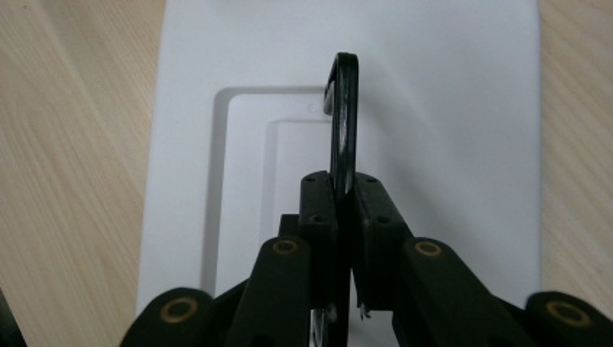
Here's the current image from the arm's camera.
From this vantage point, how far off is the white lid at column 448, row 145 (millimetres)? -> Approximately 140 millimetres.
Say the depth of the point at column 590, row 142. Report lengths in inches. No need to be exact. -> Close to 6 inches.
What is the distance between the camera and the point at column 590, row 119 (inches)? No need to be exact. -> It's about 6 inches away.
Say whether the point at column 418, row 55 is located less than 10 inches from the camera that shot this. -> Yes
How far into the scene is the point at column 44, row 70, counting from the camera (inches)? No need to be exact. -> About 8 inches.
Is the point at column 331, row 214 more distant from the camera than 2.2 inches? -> Yes
